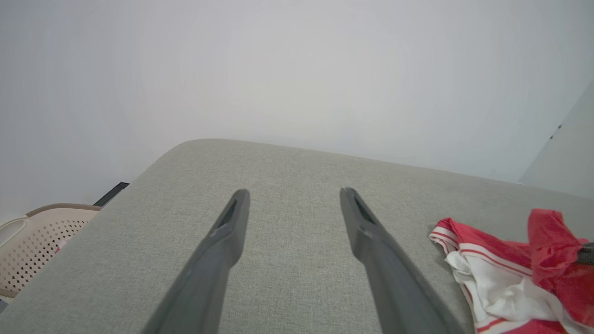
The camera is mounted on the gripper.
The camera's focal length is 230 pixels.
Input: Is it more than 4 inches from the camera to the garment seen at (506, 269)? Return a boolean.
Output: true
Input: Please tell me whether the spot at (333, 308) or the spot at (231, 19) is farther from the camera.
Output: the spot at (231, 19)
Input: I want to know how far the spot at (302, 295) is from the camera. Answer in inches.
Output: 9.4 inches
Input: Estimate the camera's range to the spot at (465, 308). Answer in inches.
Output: 9.4 inches
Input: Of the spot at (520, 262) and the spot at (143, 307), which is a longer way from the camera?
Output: the spot at (520, 262)
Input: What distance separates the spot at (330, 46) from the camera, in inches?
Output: 22.5 inches
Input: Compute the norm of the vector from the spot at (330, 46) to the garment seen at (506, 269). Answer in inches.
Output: 21.5 inches
